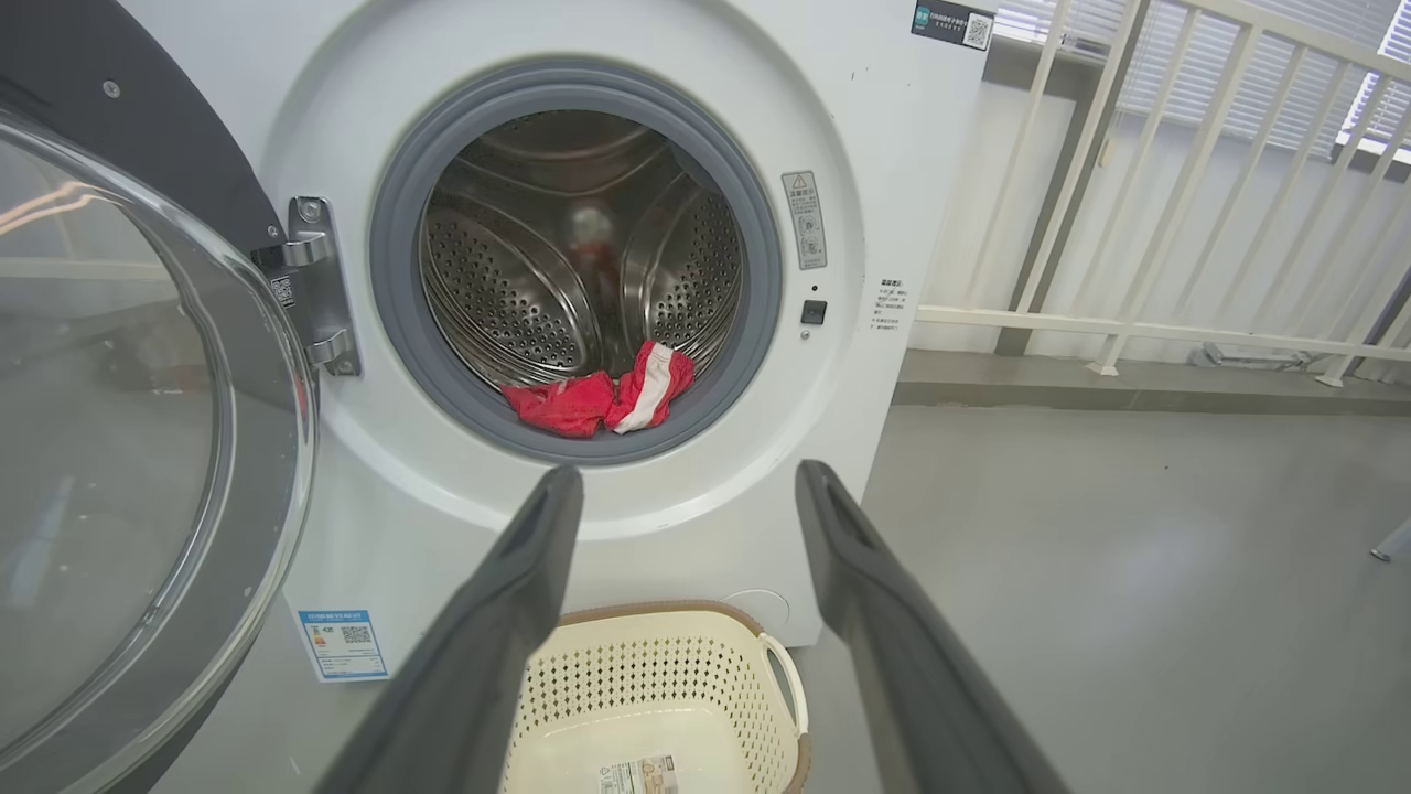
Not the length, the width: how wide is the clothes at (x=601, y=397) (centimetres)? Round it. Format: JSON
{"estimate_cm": 6}
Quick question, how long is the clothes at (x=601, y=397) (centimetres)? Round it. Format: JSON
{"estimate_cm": 9}
